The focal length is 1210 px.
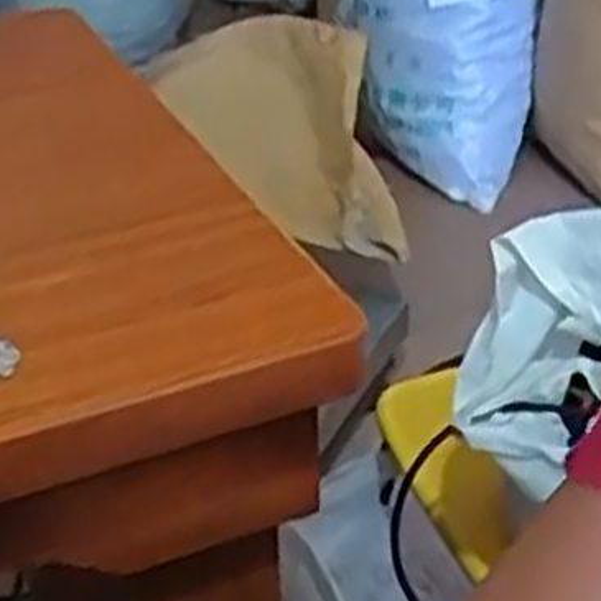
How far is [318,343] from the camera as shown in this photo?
0.524m

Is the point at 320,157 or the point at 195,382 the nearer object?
the point at 195,382

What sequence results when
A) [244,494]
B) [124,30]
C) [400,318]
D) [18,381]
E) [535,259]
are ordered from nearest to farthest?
[18,381] → [244,494] → [535,259] → [400,318] → [124,30]

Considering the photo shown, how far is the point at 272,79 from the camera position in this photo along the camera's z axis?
1.350 metres

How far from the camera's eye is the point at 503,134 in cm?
174.4

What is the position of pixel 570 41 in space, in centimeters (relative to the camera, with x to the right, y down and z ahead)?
(36.3, -34.8, 163.2)

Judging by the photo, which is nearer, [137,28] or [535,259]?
[535,259]

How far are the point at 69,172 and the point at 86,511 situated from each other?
19.2 cm

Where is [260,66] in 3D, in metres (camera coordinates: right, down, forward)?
(-0.044, -0.261, 1.349)

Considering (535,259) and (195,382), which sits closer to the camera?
(195,382)

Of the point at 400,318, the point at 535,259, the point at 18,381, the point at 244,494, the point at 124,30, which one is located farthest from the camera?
the point at 124,30

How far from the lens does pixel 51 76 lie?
29.28 inches

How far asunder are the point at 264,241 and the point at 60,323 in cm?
11.6

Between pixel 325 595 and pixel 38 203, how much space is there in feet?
1.310

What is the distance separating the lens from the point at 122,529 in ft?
1.808

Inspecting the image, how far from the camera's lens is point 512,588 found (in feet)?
1.179

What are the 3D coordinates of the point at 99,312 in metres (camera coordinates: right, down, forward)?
(-0.092, 0.005, 0.551)

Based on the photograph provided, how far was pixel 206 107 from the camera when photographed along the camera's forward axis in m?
1.404

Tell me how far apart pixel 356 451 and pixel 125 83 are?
1.304ft

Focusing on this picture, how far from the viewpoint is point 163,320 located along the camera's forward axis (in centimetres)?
53.9

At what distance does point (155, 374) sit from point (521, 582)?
19.9 cm

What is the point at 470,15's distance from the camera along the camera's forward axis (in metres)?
1.656

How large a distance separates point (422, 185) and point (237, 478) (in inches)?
49.36
